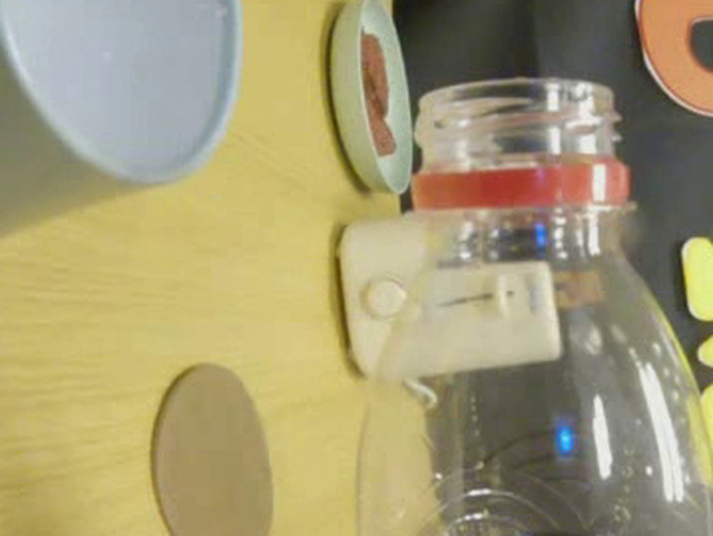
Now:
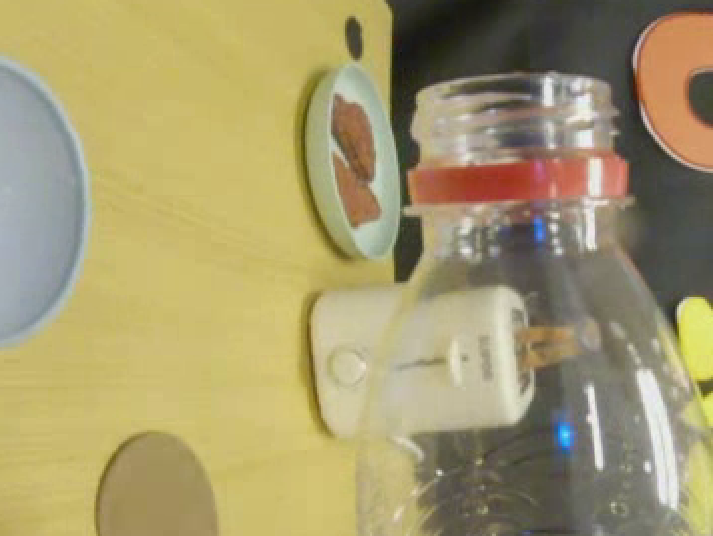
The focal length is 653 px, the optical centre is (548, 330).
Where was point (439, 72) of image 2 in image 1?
[438, 14]
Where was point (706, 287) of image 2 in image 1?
[709, 228]
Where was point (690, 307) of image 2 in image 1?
[694, 248]
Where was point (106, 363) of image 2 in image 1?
[158, 284]
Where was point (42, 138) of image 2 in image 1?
out of view
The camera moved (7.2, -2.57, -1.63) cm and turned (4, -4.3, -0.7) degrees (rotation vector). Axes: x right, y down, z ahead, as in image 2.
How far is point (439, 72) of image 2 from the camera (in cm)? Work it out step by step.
In image 1: (438, 14)
Lens distortion: too large to triangulate
Depth: about 87.7 cm
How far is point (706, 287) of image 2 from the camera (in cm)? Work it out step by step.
In image 1: (709, 228)
Lens distortion: too large to triangulate
Depth: about 85.7 cm
